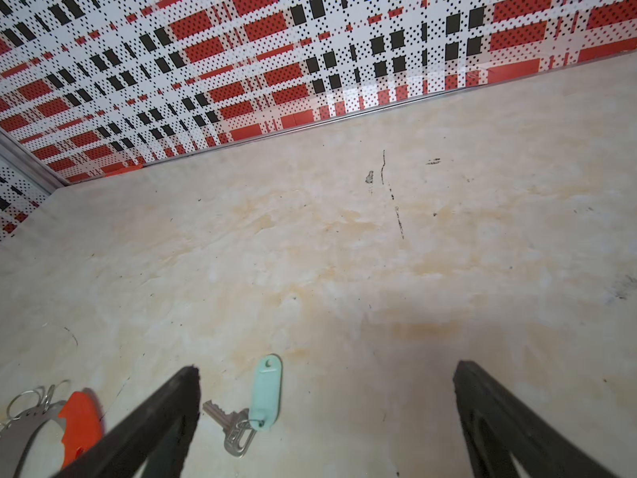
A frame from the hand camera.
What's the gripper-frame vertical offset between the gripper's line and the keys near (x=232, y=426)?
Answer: 4.8 inches down relative to the gripper axis.
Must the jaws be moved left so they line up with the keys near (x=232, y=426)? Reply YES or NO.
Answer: YES
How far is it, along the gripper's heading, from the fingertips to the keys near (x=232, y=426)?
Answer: 2.2 inches ahead.
